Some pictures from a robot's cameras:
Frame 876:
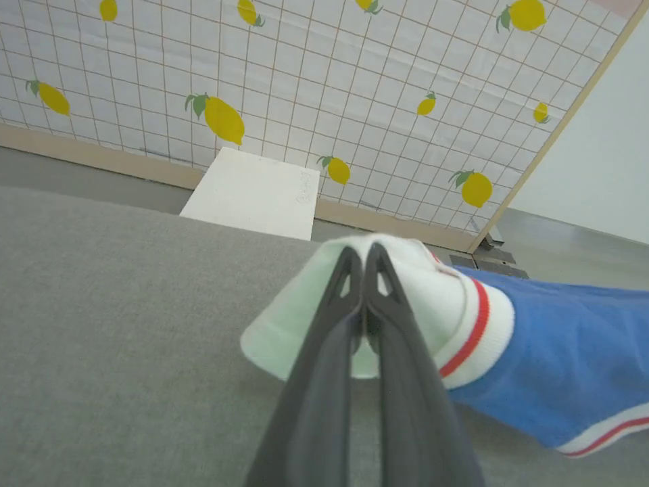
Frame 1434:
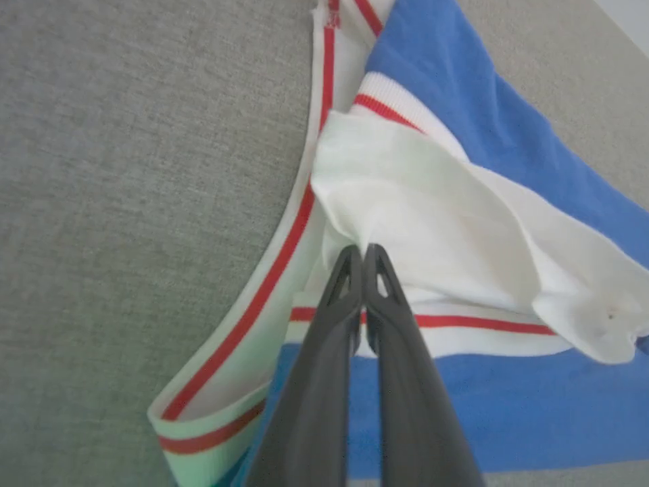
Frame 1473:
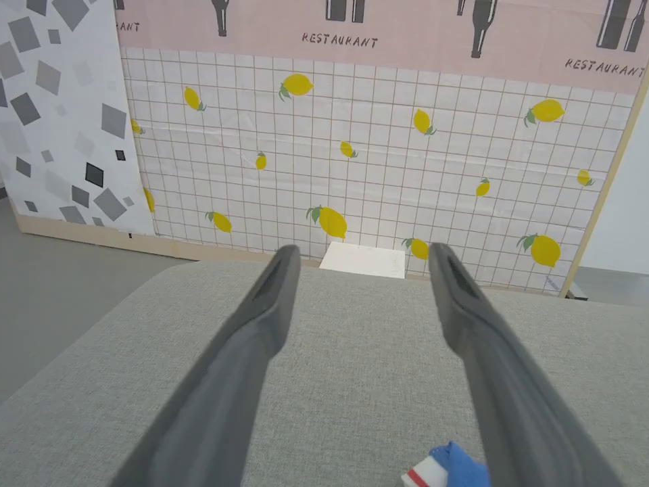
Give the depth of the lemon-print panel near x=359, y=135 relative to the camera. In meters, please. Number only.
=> 0.827
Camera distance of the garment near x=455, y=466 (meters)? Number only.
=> 0.203
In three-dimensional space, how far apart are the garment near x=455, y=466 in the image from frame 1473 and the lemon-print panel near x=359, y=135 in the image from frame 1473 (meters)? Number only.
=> 0.751
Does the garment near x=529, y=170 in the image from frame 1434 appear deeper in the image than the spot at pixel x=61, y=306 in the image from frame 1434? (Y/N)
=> Y
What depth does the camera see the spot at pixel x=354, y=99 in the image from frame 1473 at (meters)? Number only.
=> 0.789
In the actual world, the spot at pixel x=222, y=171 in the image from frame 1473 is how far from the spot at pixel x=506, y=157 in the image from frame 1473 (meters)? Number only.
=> 0.764
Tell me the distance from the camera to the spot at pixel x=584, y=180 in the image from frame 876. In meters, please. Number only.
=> 0.944
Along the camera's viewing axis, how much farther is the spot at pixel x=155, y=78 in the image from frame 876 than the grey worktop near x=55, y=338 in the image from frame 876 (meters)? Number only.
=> 0.466
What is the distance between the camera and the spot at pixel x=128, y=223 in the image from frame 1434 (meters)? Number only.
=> 0.102
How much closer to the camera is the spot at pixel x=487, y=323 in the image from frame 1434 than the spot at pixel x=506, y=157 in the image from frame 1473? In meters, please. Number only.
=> 0.636
